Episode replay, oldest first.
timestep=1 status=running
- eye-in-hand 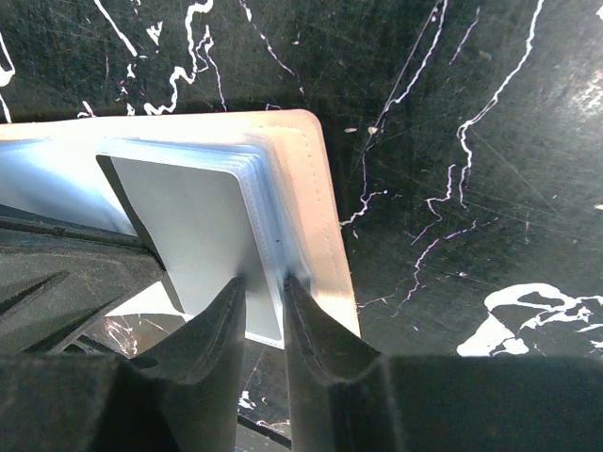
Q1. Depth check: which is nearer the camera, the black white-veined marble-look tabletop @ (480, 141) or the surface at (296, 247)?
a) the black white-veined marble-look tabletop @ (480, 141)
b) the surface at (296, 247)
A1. a

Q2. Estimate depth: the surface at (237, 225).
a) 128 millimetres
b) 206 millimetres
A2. a

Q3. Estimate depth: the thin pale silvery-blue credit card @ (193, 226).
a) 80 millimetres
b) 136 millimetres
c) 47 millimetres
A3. b

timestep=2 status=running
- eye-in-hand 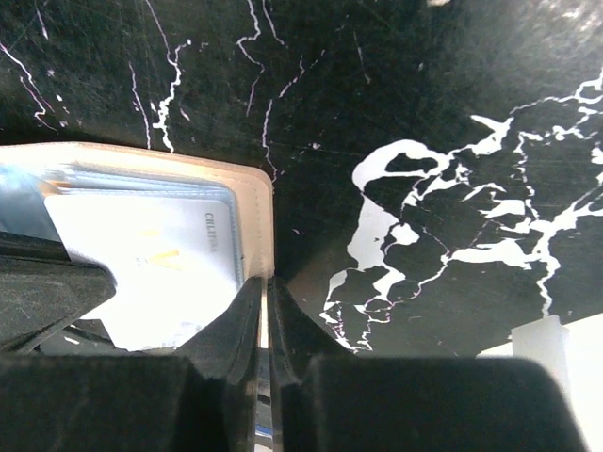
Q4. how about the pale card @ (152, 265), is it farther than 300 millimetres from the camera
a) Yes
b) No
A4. b

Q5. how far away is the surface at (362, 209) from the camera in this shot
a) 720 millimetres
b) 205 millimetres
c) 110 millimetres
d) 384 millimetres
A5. c

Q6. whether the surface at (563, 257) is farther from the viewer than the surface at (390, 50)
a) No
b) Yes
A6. b

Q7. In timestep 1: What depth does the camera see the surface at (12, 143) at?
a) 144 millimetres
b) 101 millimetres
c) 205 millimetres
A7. a

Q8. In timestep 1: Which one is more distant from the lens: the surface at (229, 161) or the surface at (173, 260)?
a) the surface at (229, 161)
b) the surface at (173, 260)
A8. b

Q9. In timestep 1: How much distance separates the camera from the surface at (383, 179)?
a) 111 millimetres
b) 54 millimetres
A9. a

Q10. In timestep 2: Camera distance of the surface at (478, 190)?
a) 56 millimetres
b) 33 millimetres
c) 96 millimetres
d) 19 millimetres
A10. c

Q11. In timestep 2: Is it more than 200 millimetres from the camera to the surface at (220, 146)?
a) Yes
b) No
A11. b

